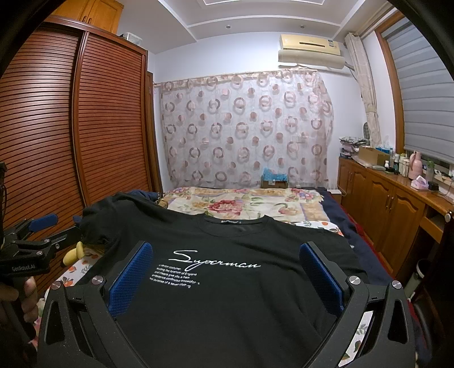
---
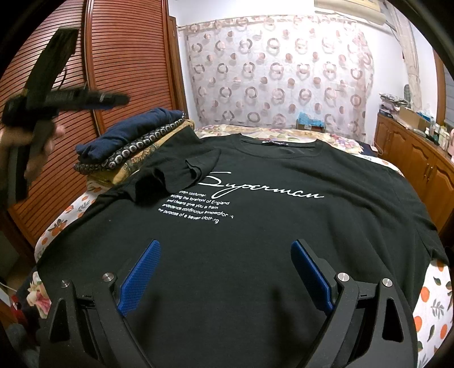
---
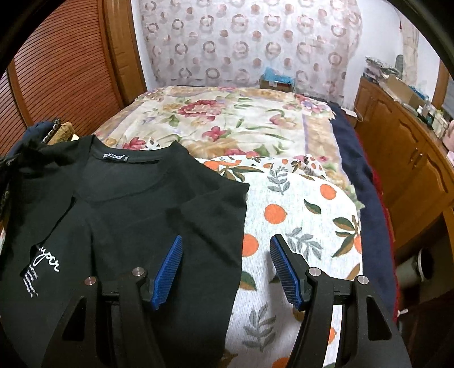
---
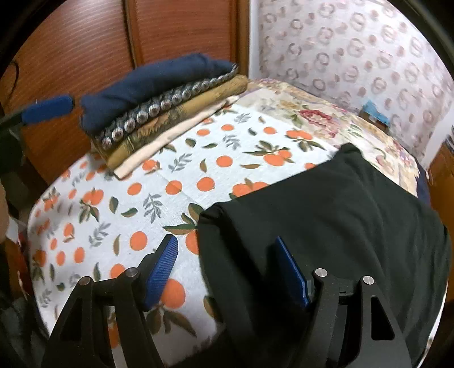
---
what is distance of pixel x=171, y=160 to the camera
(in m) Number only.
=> 0.22
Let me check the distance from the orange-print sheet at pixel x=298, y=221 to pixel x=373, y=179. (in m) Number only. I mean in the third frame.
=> 0.61
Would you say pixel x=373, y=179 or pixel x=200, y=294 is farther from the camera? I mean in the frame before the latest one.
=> pixel x=373, y=179
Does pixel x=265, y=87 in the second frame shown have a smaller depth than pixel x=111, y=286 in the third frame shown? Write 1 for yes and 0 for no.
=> 0
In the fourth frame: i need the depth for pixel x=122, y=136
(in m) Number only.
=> 0.18
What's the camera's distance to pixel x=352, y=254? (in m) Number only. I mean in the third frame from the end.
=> 0.14
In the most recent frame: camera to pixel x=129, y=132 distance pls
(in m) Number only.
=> 0.19
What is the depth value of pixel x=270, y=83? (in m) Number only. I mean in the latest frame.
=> 1.03
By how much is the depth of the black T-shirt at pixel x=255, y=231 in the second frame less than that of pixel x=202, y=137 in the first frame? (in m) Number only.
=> 1.87
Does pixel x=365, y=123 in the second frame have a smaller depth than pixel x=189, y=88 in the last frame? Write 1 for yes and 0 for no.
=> 0
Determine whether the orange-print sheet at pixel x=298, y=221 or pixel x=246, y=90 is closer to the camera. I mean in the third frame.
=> orange-print sheet at pixel x=298, y=221
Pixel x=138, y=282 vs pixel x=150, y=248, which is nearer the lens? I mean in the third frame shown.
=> pixel x=138, y=282
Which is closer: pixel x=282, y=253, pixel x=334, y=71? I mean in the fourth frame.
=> pixel x=282, y=253
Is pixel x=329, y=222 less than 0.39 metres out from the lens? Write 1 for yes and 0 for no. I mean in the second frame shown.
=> 1
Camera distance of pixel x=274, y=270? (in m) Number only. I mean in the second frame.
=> 0.15
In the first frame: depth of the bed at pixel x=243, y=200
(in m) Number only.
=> 1.29
